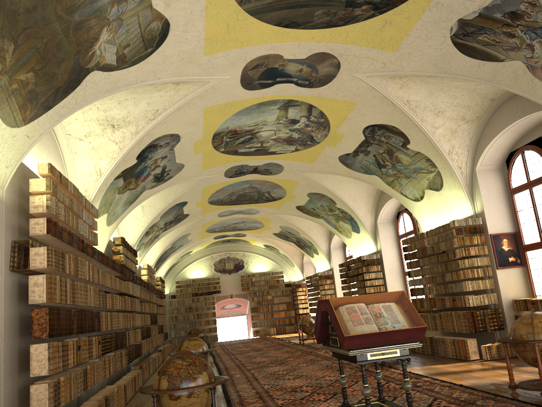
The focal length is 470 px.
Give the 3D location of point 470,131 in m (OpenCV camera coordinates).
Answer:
(5.62, -2.30, 13.23)

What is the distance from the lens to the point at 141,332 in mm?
18763

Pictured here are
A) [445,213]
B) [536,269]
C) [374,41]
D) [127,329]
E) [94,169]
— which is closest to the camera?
[374,41]

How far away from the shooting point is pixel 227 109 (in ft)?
42.2

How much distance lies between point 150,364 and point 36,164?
10.4 m

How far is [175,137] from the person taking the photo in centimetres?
1319

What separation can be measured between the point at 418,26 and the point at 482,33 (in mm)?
1236

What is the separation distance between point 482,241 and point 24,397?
11.7 m

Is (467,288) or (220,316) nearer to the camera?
(467,288)

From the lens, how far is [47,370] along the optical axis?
7423 millimetres

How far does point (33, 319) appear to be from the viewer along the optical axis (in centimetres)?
755

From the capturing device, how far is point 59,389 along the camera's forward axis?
7721 millimetres

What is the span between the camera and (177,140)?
13.4 meters

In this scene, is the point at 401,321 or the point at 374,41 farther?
the point at 374,41

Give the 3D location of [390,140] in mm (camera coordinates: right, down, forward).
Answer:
(3674, -2226, 14380)

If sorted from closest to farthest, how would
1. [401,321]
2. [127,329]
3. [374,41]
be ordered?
[401,321] → [374,41] → [127,329]

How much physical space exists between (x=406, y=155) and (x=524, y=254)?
4.41m

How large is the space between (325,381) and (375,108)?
24.2ft

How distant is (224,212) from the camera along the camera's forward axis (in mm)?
26154

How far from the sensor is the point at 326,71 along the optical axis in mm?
11505

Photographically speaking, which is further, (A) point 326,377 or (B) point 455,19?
(A) point 326,377

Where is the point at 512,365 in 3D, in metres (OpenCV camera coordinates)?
(5.73, 3.62, 11.12)

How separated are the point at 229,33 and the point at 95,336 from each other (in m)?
7.23
